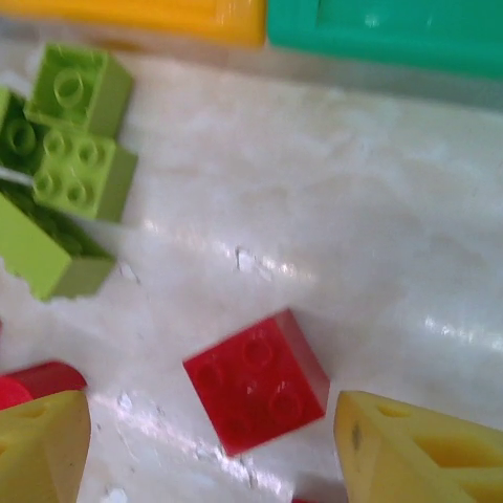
Aligning the TCP with the red brick requires a shift to the right.
The along-axis distance from the fingertips to the red brick works out to 0.8in.
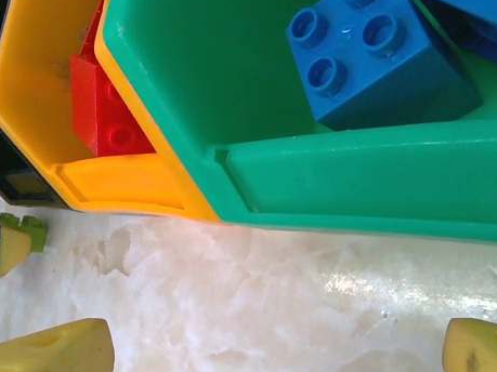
Aligning the TCP with the smooth green bin at (211, 24) requires a shift to the left.
The along-axis distance from the fingertips to the smooth green bin at (211, 24) works out to 2.2in.
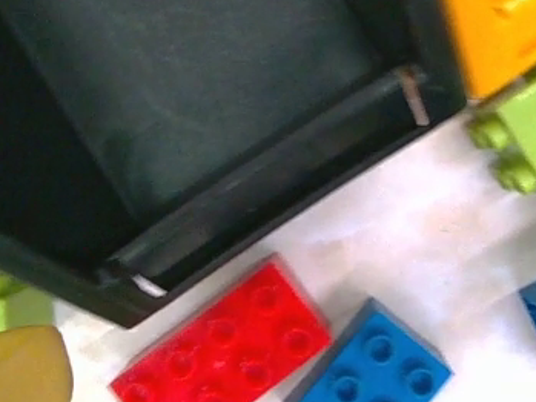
Aligning the TCP with the red brick at (220, 359) requires a shift to the left.
The along-axis distance from the fingertips to the blue brick at (366, 390) works out to 2.5in.
